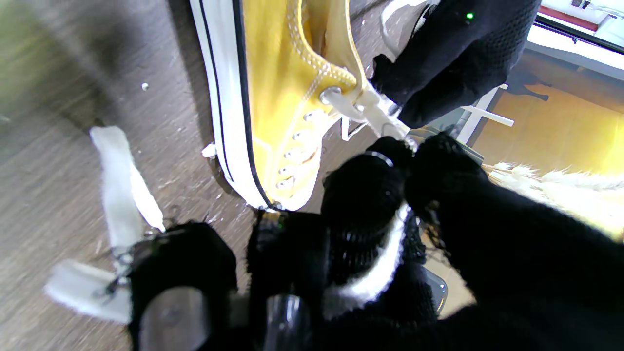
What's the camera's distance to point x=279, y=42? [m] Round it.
0.12 metres.
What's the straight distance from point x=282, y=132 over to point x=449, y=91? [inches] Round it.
5 inches.
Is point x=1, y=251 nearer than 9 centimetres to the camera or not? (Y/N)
N.
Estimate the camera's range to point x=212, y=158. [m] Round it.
0.20 metres.
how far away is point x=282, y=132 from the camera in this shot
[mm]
159 millimetres.
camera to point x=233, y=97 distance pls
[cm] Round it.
14 centimetres.
